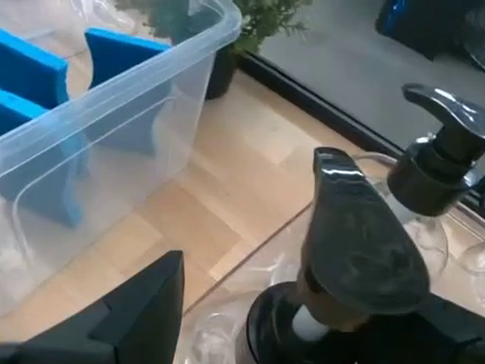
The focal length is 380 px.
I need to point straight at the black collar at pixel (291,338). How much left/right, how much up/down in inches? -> 0.2 inches right / 0.3 inches down
